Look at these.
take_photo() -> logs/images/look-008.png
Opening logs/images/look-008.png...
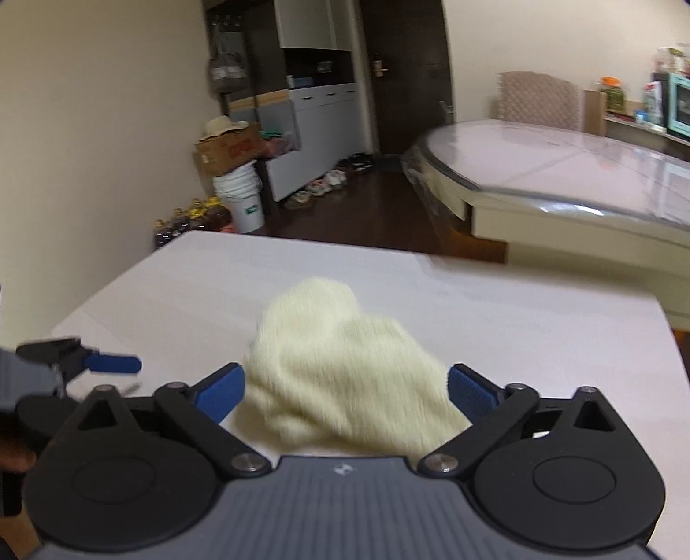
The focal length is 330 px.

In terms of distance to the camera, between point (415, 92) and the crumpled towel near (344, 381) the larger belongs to point (415, 92).
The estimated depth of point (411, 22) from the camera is 2.43 m.
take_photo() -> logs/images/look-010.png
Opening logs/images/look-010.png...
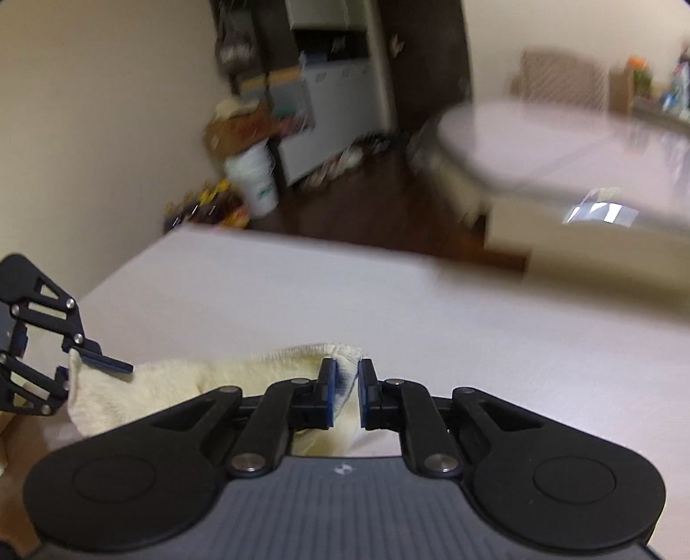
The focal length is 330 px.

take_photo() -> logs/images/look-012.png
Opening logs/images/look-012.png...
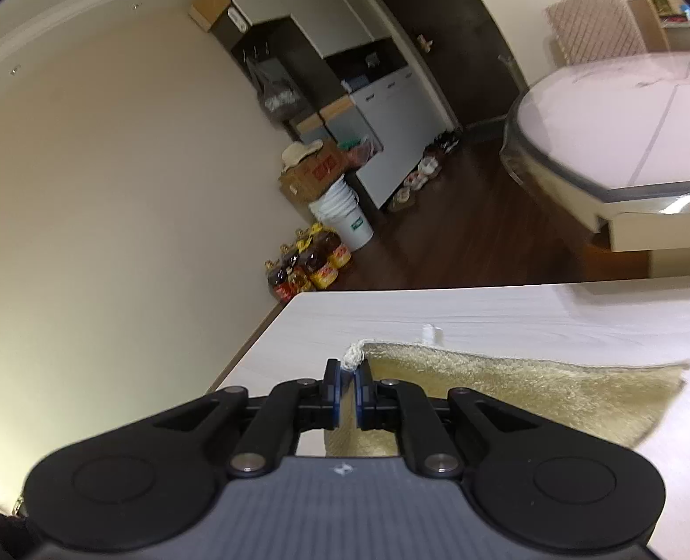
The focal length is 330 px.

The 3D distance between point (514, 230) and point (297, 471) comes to 1.68 m.
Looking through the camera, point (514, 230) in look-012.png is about 1.47 m away.
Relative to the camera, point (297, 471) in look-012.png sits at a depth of 0.05 m.
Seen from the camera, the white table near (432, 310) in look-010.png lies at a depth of 0.29 m.
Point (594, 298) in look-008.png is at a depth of 0.29 m.
